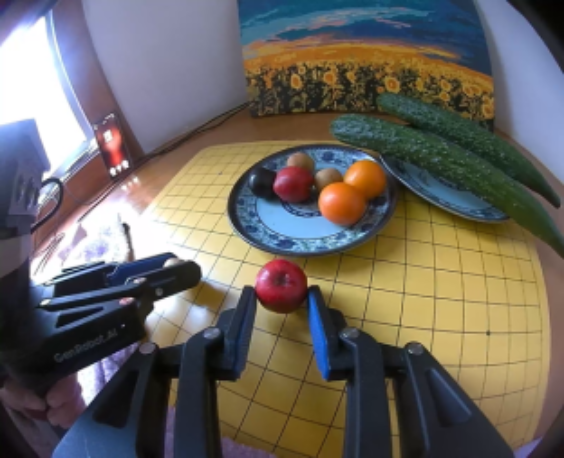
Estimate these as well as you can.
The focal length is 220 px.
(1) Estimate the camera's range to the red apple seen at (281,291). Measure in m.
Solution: 0.108
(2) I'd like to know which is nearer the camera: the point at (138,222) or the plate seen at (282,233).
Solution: plate seen at (282,233)
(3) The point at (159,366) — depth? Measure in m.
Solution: 0.061
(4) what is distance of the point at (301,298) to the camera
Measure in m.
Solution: 0.113
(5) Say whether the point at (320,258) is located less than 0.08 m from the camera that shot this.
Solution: no
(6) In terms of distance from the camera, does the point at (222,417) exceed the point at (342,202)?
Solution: no
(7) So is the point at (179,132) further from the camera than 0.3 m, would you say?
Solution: yes
